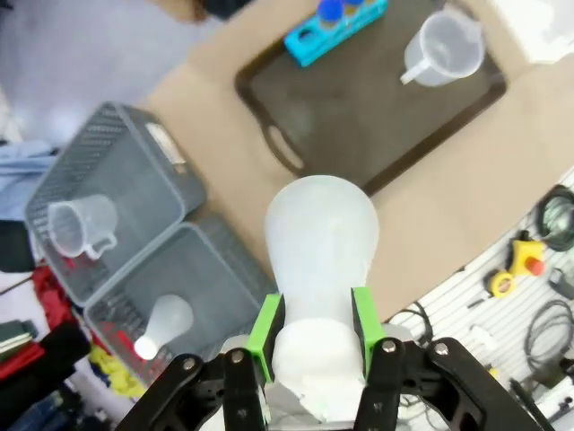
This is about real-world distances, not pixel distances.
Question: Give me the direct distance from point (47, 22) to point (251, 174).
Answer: 2071 millimetres

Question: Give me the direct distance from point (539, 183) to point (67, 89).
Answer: 2109 millimetres

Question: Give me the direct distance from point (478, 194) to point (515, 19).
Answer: 353 millimetres

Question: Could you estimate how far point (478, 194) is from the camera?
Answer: 508 millimetres

